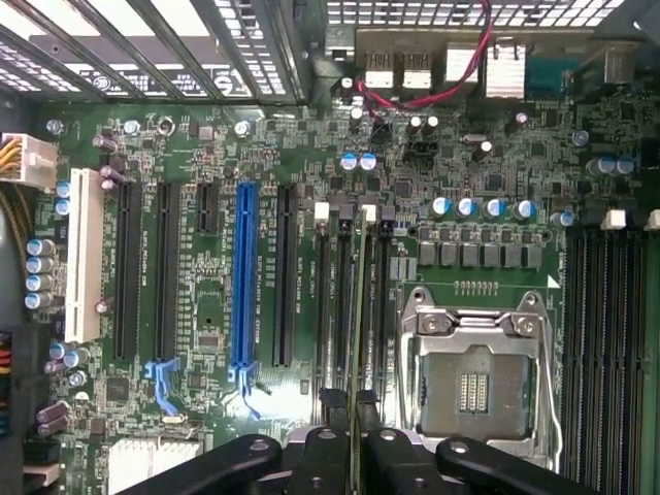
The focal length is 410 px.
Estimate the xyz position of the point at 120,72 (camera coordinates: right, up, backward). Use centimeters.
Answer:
(-9.3, 8.0, -17.9)

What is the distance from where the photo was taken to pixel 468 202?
195 millimetres

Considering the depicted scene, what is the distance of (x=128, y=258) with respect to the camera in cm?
20.8

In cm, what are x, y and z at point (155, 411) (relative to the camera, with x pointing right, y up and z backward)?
(-9.0, -8.3, -20.9)

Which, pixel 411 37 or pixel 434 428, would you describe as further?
pixel 434 428

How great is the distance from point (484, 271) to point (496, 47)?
0.336ft

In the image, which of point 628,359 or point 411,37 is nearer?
point 411,37

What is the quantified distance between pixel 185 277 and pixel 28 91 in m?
0.121

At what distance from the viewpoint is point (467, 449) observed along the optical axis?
92 mm

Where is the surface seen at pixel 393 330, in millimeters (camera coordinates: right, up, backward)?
(32, -39, -203)

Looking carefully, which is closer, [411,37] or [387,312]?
[411,37]

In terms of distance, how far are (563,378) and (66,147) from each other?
28.2 cm

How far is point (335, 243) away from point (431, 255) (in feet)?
0.156

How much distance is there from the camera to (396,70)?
19.3 centimetres

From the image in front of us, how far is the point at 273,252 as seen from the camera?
20.7 centimetres

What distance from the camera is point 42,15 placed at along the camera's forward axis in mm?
136

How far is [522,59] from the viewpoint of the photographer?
175mm

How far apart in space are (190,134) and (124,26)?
0.071 meters

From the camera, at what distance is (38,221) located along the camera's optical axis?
0.212m

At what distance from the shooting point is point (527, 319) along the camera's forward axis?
7.76 inches

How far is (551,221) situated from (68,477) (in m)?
0.282
